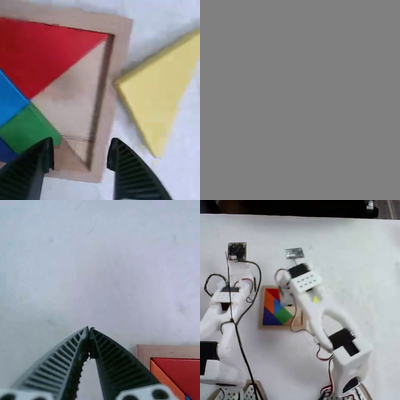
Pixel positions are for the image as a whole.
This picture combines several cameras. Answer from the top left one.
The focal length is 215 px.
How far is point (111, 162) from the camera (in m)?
0.121
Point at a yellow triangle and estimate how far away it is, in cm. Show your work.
Pixel: (165, 91)
Endpoints: (127, 69), (184, 92)
Size in the image = sqrt((184 - 127)^2 + (92 - 69)^2) = 61 px
True size ≈ 4.2 cm
Distance = focal length * true size / size in the image = 215 * 4.2 / 61 = 14.8 cm
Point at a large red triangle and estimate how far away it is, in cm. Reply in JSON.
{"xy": [29, 47], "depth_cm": 14.5}
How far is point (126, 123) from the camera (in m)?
0.166
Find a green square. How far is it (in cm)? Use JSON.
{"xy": [27, 129], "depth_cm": 16.2}
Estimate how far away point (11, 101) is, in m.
0.156
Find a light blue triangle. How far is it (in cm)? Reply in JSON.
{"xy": [7, 98], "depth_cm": 15.6}
